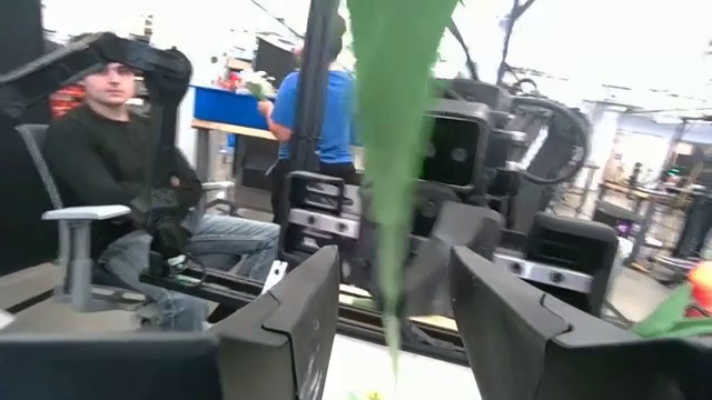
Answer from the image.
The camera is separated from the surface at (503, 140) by 21 centimeters.
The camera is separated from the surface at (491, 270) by 9 centimeters.
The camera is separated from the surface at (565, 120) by 44 centimeters.
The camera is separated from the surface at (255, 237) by 148 centimeters.
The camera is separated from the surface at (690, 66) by 362 centimeters.
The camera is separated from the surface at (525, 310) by 7 centimeters.
